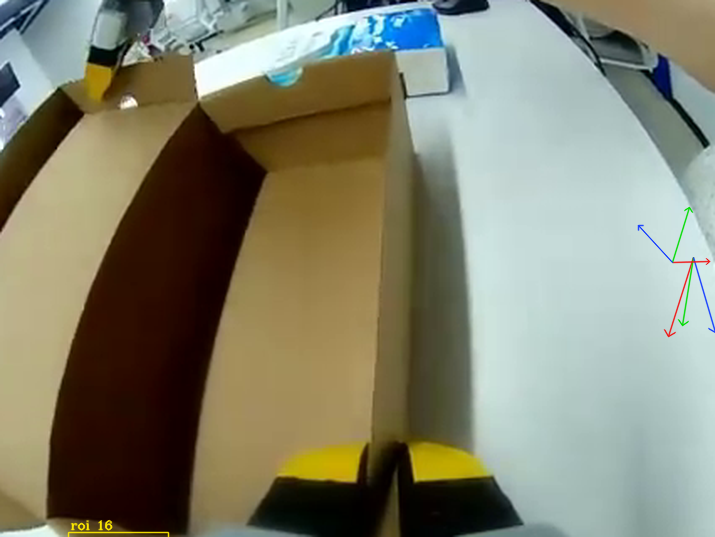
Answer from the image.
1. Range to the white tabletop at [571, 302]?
about 17.2 cm
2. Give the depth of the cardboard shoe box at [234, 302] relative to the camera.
about 21.6 cm
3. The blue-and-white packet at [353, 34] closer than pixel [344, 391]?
nope
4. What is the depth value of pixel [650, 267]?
about 16.6 cm
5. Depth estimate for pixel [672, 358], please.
about 13.5 cm
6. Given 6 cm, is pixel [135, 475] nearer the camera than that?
nope
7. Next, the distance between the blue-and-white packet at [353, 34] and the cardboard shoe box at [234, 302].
about 30.0 cm
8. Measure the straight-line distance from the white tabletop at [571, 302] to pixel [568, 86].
about 25.1 cm
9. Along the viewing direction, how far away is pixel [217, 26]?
about 295.4 cm
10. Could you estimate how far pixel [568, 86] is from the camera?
about 27.8 cm
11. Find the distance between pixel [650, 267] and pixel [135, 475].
about 32.4 cm
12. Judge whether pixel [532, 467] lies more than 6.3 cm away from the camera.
yep
